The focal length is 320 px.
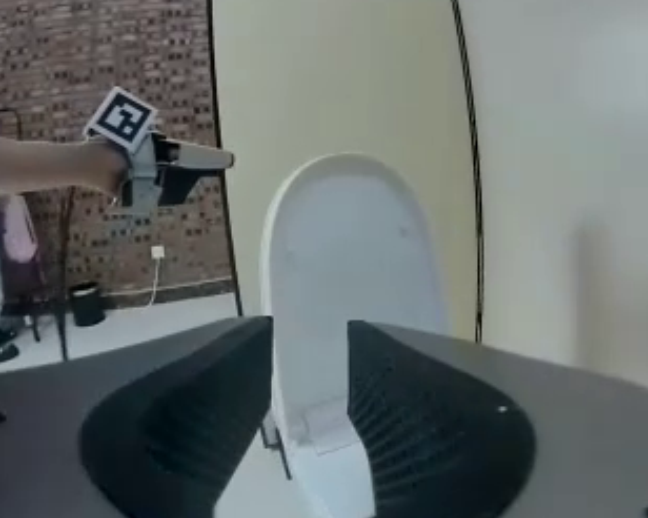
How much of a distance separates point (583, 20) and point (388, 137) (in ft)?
2.085

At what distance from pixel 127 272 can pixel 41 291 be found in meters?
0.657

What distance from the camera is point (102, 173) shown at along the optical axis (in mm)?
309

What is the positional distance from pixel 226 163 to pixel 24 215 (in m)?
2.107

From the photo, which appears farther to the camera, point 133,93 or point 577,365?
point 133,93

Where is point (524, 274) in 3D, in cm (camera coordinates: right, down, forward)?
(65.7, 8.0, 98.5)

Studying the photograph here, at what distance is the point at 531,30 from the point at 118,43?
7.850 ft

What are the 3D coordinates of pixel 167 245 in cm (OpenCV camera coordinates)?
(-109.6, -5.8, 212.9)

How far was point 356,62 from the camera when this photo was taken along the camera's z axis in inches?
31.71

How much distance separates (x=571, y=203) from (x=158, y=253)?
2294 millimetres

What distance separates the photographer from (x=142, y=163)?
0.326m

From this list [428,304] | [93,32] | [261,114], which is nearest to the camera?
[428,304]

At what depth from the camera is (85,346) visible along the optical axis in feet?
5.415

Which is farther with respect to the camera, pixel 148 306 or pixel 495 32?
pixel 148 306

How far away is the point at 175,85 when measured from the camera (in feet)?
6.003

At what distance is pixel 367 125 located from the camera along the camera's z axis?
86.8cm

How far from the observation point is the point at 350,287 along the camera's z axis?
0.635 metres

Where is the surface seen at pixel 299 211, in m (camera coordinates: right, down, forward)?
(-0.043, -0.083, 0.564)

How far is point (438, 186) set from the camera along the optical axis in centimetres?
100.7

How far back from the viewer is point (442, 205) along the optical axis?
3.383 feet

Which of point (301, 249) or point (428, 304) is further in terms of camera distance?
point (428, 304)

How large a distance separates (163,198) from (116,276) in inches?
83.07

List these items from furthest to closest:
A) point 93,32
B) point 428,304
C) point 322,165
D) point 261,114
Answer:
point 93,32 > point 261,114 > point 428,304 > point 322,165
